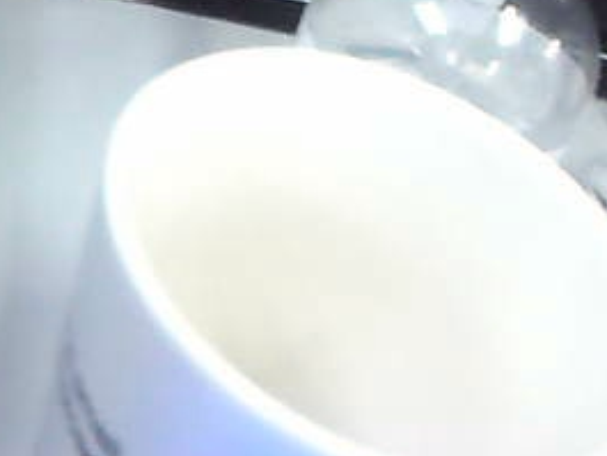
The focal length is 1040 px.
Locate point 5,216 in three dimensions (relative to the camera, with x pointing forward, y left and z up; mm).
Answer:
(292, 85, 3)

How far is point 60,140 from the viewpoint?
32.2cm

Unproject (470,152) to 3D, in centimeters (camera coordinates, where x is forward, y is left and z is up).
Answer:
(17.6, -2.8, 1.3)

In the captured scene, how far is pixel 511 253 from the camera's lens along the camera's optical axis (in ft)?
0.582

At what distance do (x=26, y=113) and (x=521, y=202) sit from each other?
19.8 centimetres

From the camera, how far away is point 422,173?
179mm

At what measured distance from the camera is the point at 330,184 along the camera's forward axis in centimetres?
18.1

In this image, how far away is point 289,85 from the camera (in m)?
0.168

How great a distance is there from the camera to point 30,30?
14.07 inches

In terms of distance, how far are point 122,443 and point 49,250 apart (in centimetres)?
15.9

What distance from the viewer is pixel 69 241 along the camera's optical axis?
293 millimetres

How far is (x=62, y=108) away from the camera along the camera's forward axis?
0.334m

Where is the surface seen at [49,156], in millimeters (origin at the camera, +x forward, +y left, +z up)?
(315, 78, 22)

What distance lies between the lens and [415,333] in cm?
18.9

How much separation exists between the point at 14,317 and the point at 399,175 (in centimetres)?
13.1

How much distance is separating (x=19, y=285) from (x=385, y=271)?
127 millimetres
